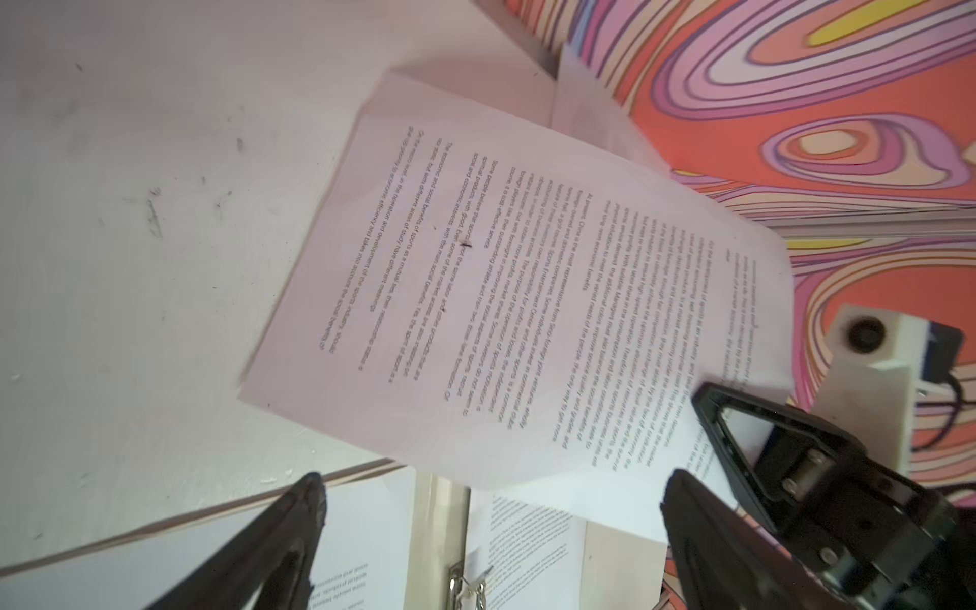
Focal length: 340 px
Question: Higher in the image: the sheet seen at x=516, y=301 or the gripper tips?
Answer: The sheet seen at x=516, y=301.

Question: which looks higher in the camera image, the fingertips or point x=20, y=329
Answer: Point x=20, y=329.

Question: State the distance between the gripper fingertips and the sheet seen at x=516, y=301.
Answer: Approximately 0.128 meters.

